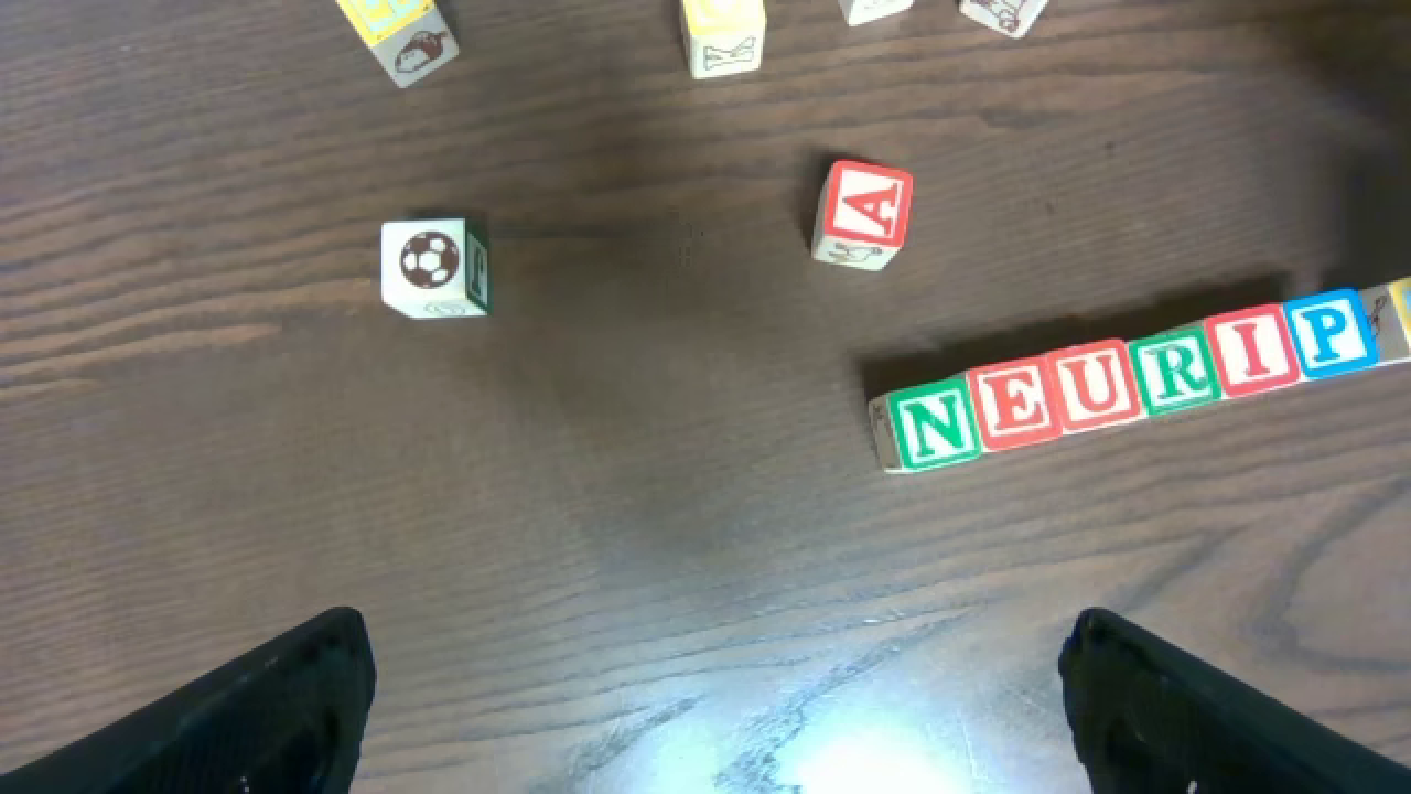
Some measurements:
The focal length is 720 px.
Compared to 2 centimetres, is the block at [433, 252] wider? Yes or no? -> yes
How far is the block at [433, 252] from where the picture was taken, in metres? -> 0.254 metres
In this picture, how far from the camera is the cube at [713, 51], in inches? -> 10.9 inches
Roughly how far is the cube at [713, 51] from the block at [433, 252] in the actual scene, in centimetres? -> 13.2 centimetres
